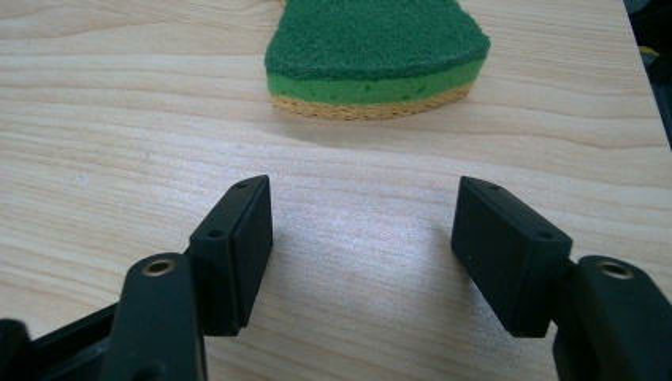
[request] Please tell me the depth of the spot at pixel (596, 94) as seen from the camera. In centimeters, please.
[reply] Approximately 14.5 cm.
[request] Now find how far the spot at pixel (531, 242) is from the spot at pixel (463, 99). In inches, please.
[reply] The distance is about 3.6 in.
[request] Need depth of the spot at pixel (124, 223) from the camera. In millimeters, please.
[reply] The depth is 115 mm.
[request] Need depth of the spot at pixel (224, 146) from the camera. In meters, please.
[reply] The depth is 0.130 m.
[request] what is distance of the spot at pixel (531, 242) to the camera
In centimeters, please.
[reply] 6.6 cm from the camera.
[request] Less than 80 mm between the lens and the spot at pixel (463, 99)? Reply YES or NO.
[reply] NO
